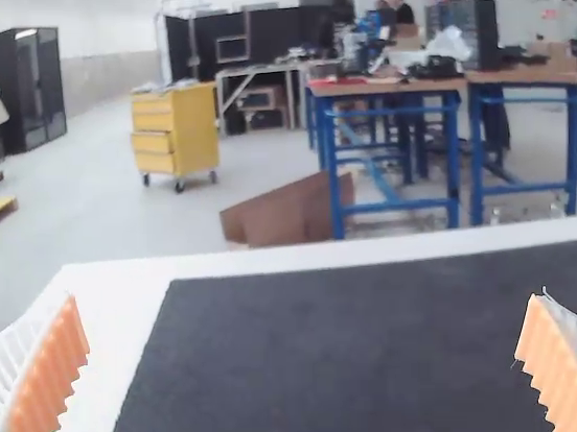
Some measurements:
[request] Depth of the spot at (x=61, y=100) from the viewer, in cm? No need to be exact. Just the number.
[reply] 781
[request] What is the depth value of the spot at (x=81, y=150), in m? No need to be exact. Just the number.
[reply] 7.03
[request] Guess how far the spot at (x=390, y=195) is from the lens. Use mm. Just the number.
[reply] 3442
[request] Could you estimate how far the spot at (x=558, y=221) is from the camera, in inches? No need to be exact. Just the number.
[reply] 43
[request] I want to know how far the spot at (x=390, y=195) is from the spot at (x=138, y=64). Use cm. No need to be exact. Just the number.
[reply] 742
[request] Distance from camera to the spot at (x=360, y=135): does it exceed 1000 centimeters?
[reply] no
